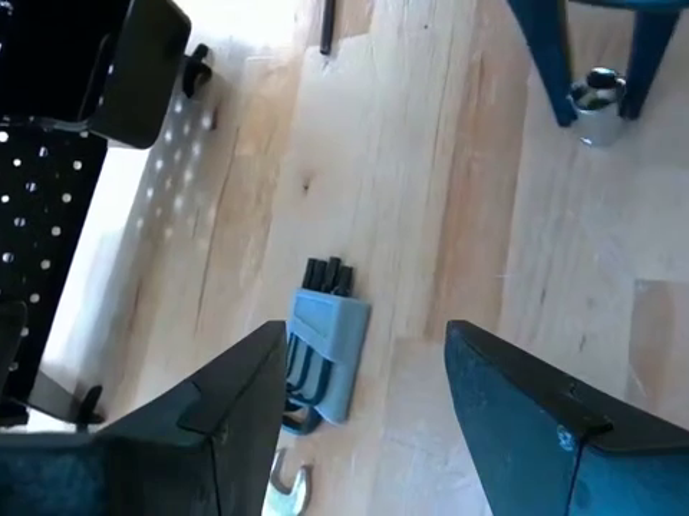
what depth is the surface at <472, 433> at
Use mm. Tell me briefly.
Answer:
The surface at <472, 433> sits 92 millimetres from the camera.
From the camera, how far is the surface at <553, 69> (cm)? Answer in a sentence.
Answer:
The camera is separated from the surface at <553, 69> by 16.2 centimetres.
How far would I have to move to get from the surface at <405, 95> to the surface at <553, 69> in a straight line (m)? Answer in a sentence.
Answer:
The segment joining the surface at <405, 95> and the surface at <553, 69> has a length of 0.084 metres.
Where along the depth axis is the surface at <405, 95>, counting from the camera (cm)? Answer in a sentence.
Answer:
Measured from the camera, the surface at <405, 95> is 23.3 centimetres away.
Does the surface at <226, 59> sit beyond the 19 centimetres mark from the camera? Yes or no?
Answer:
Yes.
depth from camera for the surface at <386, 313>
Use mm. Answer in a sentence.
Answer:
The distance from the camera to the surface at <386, 313> is 213 millimetres.
